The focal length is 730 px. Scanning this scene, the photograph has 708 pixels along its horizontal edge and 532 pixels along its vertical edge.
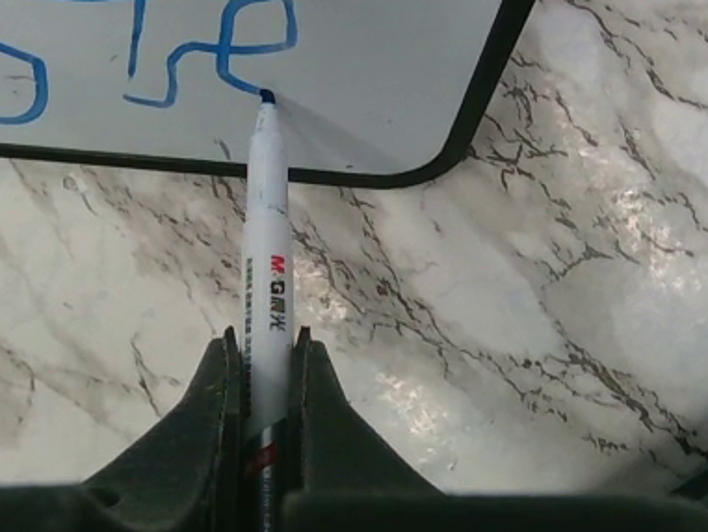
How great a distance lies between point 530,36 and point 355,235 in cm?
6.7

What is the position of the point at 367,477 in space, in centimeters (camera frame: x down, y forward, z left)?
(2.3, 7.9, -0.1)

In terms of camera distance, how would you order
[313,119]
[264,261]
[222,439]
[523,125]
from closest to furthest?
[222,439] < [264,261] < [313,119] < [523,125]

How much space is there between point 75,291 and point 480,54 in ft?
0.457

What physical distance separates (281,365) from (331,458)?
39 mm

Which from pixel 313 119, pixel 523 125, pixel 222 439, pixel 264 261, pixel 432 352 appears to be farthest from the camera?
pixel 432 352

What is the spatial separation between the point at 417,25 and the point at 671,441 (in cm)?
13.8

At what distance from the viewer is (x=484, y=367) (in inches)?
8.16

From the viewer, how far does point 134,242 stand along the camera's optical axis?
21.0 cm

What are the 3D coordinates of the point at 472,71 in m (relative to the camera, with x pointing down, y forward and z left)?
(-0.040, 0.151, -0.024)

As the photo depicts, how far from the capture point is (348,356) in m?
0.211

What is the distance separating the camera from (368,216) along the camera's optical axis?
19.9cm

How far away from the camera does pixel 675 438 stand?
0.206 metres

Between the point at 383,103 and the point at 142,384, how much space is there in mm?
120

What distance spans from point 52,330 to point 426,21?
0.495ft

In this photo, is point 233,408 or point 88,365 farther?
point 88,365

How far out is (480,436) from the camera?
8.40 inches

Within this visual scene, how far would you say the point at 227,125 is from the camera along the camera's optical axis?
0.170m

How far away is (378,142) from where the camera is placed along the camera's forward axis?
0.569ft

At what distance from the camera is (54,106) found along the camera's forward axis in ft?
0.538

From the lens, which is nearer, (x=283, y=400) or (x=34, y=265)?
(x=283, y=400)

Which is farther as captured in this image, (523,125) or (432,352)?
(432,352)

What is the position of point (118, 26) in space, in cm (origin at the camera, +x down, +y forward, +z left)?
(-4.7, 14.1, 4.7)
